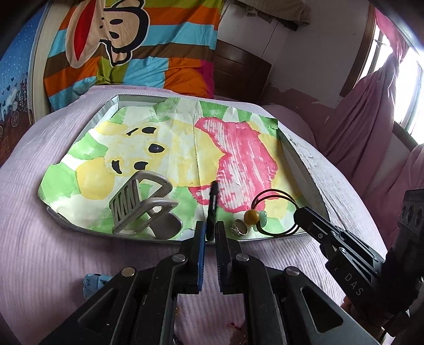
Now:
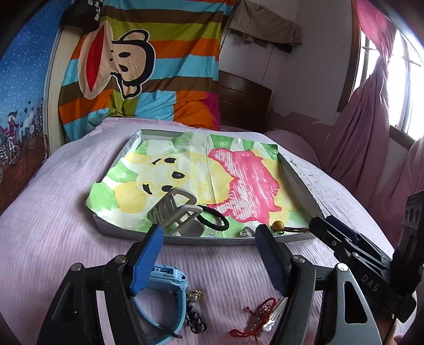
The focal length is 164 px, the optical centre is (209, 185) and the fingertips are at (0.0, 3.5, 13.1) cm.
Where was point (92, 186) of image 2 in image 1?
[47, 170]
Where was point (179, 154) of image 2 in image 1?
[161, 123]
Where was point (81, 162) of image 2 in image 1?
[46, 138]
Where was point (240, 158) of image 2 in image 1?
[234, 130]
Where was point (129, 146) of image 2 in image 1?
[101, 114]
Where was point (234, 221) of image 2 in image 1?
[223, 211]
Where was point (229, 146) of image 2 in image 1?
[221, 115]
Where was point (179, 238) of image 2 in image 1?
[146, 241]
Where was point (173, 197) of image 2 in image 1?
[137, 185]
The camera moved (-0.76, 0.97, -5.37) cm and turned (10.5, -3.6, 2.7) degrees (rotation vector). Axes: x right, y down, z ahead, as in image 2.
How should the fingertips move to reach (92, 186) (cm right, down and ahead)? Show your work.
In image 1: (47, 170)
Lens distortion: too large to triangulate
Estimated depth: about 16.0 cm
Right of the camera: about -14.1 cm
Down from the camera: about 0.2 cm
Offset = (right, down, depth) - fingertips = (-14.1, 0.2, 16.0) - (0.0, 3.5, 13.1) = (-14.1, -3.3, 2.9) cm
Between the fingers? no
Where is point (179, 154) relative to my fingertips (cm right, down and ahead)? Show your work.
In image 1: (161, 123)
Lens distortion: small
With the camera's turn undone = (161, 123) rotated by (-10.5, 3.6, -2.7) degrees = (172, 158)
Disparity in x = 172 - 179 = -7 px, too small to triangulate
Estimated depth: about 33.0 cm
Right of the camera: about -6.2 cm
Down from the camera: about -6.3 cm
Offset = (right, down, depth) - fingertips = (-6.2, -6.3, 33.0) - (0.0, 3.5, 13.1) = (-6.2, -9.8, 19.9) cm
Between the fingers? no
